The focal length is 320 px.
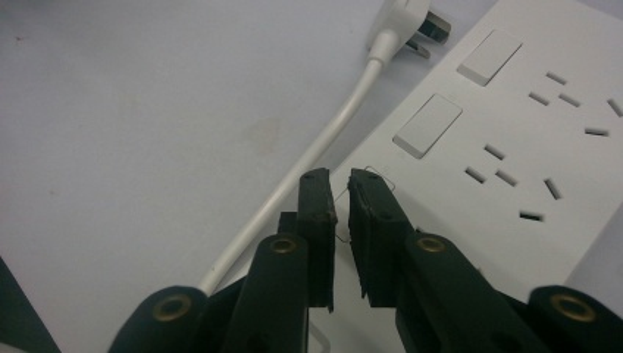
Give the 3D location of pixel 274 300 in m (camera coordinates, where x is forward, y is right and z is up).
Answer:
(0.057, -0.007, -0.022)

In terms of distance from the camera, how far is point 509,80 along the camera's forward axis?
134 mm

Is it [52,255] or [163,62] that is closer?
[52,255]

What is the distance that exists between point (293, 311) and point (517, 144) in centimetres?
11.4

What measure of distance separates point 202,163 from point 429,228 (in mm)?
116

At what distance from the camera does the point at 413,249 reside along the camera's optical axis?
2.72 inches

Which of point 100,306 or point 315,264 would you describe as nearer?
point 315,264

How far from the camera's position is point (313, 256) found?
0.252 feet

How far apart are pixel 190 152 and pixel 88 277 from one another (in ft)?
0.255

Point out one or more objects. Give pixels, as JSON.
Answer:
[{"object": "thin wire paper clip", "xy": [393, 186]}]

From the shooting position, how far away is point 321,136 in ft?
0.465

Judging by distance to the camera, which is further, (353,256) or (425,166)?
(425,166)

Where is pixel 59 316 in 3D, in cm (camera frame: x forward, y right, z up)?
(14.9, -11.8, -6.6)

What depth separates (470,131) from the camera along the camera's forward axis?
0.128m

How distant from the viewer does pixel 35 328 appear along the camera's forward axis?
0.486 ft

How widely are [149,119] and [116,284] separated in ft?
0.295

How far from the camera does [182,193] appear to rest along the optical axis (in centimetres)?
16.4

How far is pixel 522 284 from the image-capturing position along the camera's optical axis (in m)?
0.107
